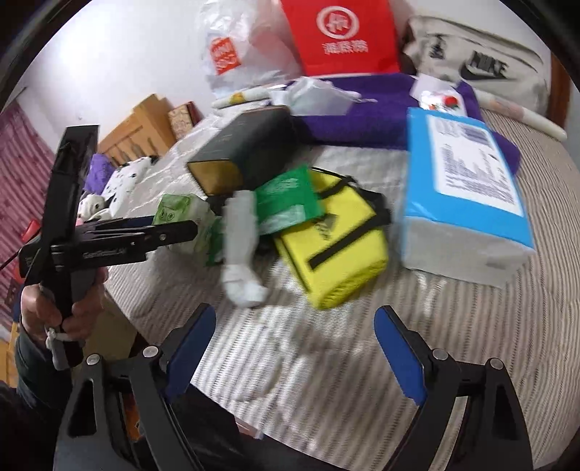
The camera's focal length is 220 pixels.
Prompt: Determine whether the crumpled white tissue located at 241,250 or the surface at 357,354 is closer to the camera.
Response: The surface at 357,354

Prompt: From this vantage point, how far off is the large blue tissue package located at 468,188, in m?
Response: About 0.101 m

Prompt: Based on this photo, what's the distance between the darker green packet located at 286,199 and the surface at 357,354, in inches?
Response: About 4.9 in

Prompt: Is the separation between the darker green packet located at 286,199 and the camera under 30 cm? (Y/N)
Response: Y

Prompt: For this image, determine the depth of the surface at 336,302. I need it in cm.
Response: About 14.8 cm

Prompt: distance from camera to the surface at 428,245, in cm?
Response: About 11.6 cm

